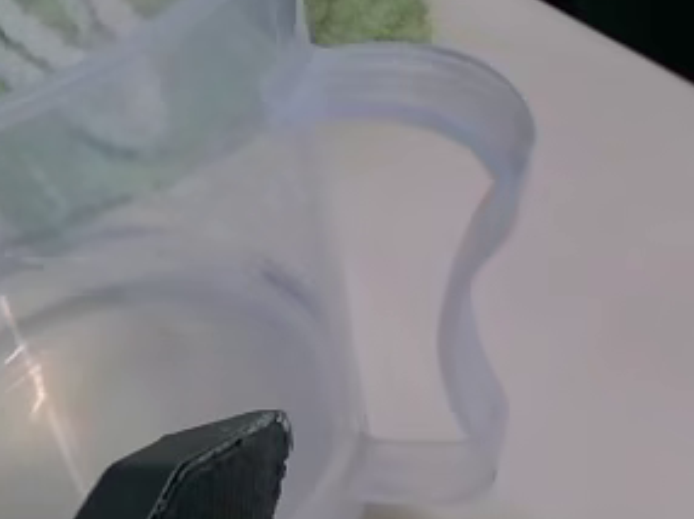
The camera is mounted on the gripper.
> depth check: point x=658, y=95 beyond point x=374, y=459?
Yes
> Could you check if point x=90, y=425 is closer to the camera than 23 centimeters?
Yes
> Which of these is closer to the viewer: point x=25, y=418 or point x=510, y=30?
Should be point x=25, y=418.
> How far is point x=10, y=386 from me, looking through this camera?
Close to 19.0 centimeters.
